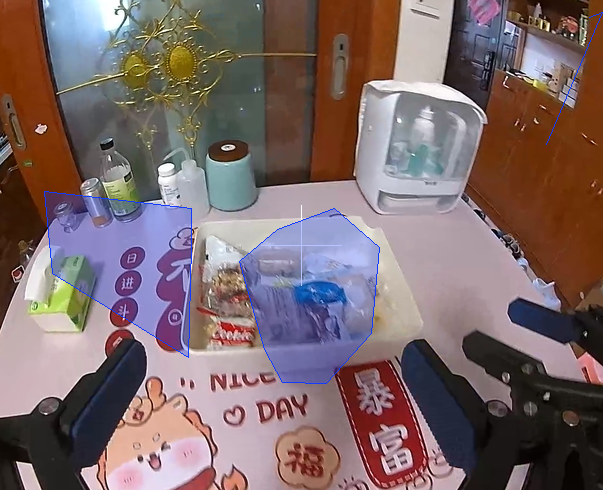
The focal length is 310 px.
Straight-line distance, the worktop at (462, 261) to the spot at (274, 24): 64.9 centimeters.
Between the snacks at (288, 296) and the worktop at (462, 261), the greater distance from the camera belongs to the worktop.
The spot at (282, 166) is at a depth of 78.8 centimeters.
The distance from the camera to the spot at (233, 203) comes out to 65.7 centimeters.
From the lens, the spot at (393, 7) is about 51.2 centimeters away.
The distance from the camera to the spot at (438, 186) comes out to 63.6 centimeters.
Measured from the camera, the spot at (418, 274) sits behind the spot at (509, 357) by 44.6 centimeters.
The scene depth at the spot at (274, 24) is 53.3 centimeters.
